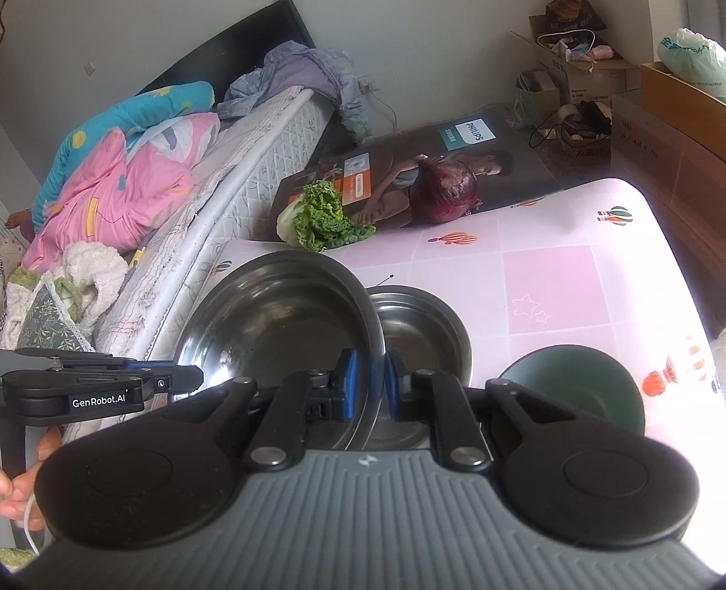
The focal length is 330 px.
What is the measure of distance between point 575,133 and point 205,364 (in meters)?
1.38

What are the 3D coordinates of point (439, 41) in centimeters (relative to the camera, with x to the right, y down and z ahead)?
(34.2, -111.3, 131.2)

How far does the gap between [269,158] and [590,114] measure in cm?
121.5

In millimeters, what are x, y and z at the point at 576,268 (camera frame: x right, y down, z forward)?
(213, -8, 301)

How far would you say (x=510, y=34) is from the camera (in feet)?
3.96

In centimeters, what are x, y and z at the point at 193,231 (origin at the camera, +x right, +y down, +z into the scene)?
(-36.9, -9.4, 65.0)

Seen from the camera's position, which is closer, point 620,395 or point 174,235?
point 620,395

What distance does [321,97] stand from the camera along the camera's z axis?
1384mm

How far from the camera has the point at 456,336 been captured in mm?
260

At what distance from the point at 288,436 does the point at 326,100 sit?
1632 mm

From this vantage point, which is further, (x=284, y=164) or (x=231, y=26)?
(x=231, y=26)

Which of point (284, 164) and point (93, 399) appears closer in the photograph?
point (93, 399)

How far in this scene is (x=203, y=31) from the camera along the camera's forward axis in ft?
4.26

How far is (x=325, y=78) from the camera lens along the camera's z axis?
1.22 m

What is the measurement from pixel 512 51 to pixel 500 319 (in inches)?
62.40

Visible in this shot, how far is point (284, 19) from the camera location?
1260 millimetres

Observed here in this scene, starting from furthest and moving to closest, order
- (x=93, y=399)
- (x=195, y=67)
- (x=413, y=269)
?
(x=195, y=67) → (x=413, y=269) → (x=93, y=399)

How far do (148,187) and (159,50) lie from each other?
1401mm

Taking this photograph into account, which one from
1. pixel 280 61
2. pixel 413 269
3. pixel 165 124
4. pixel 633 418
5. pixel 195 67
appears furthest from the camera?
pixel 195 67

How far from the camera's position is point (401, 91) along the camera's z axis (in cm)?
154.7

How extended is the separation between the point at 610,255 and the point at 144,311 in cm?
69.6

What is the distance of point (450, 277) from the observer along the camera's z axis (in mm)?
357

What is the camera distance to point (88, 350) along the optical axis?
1.431 feet
